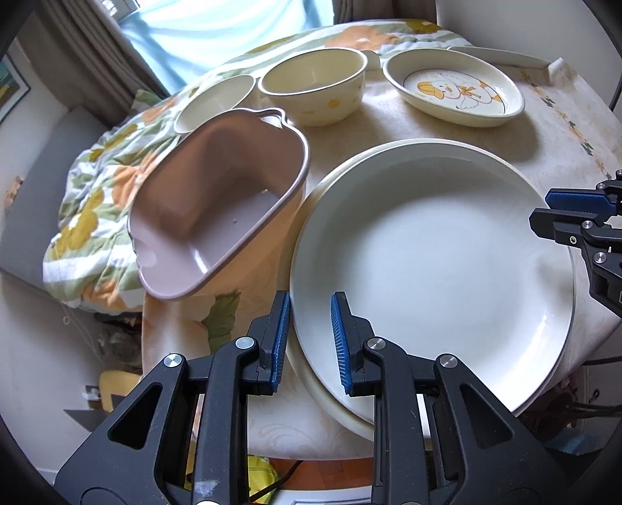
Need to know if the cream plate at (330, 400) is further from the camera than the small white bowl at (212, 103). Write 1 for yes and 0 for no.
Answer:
0
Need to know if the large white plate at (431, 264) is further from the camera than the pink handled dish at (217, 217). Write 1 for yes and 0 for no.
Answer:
0
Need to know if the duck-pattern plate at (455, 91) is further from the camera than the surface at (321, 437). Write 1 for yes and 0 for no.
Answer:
1
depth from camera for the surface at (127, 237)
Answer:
~55 cm
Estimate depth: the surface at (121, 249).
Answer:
~53 cm
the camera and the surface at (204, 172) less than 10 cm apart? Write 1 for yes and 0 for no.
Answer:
0
